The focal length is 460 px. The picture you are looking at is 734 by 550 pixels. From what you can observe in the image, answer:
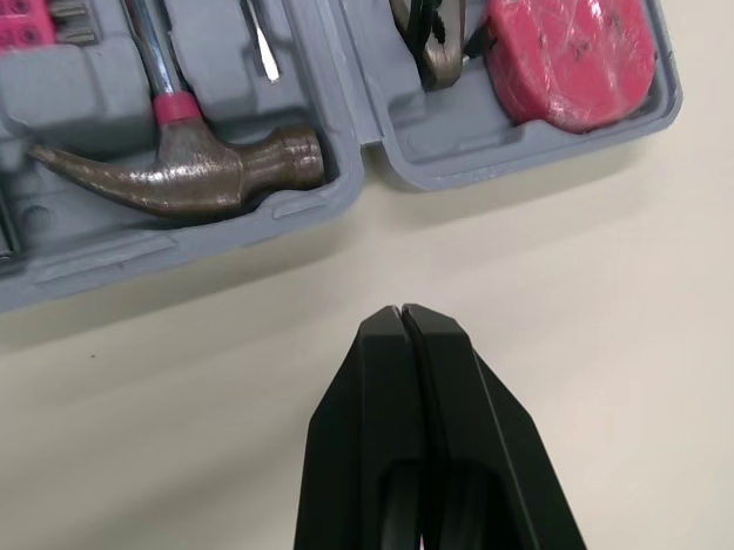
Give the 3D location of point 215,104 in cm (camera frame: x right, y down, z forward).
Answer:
(-4.3, -4.8, 12.9)

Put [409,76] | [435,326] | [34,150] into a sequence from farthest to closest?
[409,76], [34,150], [435,326]

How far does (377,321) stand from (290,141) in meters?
0.070

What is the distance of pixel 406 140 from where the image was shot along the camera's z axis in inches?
5.86

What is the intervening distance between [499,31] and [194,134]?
0.105 meters

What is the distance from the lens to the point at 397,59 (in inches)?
5.71

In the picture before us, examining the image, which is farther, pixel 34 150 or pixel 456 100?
pixel 456 100

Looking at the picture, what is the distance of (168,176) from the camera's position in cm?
12.1

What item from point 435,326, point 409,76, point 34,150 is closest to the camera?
point 435,326

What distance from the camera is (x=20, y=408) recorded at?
0.126 metres

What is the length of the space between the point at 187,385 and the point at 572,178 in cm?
15.3

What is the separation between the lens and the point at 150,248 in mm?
119

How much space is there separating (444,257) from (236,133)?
3.06 inches

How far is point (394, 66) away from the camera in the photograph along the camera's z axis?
14.5 cm

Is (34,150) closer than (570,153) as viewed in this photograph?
Yes

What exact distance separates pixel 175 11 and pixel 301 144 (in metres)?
0.050

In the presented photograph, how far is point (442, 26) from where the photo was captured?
146 millimetres

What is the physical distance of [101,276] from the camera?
117 mm

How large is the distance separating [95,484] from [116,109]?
10.6 centimetres

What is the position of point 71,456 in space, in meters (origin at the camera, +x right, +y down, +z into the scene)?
(-0.084, 0.052, 0.129)

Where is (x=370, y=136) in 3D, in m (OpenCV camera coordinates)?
(0.001, -0.042, 0.138)

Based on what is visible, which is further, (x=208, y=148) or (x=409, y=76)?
(x=409, y=76)

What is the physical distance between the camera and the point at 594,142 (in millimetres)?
161
